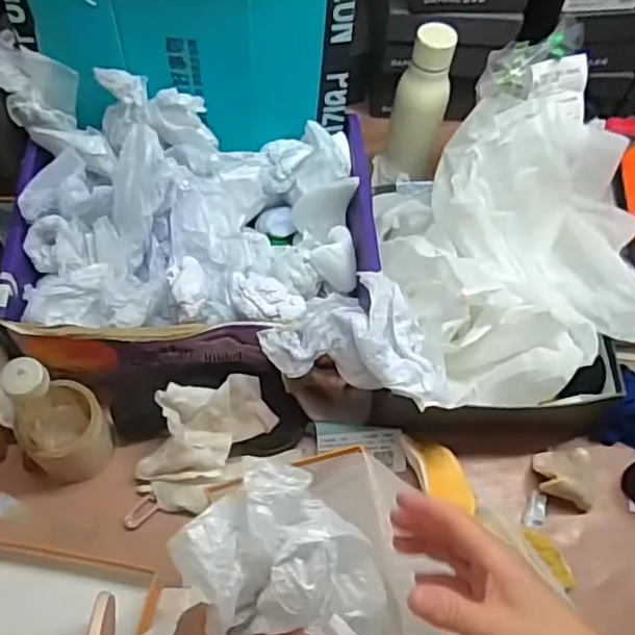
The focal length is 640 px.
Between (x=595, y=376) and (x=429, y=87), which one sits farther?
(x=429, y=87)

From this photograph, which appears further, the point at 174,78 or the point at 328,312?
the point at 174,78

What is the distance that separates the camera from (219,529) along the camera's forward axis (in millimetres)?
324

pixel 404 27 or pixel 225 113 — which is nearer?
pixel 225 113

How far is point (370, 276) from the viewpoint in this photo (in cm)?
63.0

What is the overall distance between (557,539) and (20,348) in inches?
24.41

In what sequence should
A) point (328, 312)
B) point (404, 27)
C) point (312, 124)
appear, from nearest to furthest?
point (328, 312) < point (312, 124) < point (404, 27)

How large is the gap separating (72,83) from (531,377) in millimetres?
595

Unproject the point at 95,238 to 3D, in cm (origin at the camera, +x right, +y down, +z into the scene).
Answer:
(-24.6, -8.4, 70.8)

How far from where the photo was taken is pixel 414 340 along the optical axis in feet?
2.122

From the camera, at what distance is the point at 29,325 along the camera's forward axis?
639 mm

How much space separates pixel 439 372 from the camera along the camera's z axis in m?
0.635

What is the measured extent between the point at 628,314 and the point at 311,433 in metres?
0.367

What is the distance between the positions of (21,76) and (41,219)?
0.167 meters

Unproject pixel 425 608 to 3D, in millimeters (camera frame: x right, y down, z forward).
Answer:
(61, 166, 351)

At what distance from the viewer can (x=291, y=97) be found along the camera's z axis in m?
0.769

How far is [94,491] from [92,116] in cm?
43.5

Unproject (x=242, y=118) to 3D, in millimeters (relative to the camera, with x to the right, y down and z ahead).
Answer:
(-90, -229, 772)

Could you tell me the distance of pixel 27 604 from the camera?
0.576 m

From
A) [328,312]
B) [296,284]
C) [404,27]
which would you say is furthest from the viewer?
[404,27]

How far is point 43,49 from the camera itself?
2.355 feet

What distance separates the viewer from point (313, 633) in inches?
14.15

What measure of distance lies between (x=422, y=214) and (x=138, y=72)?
0.369m
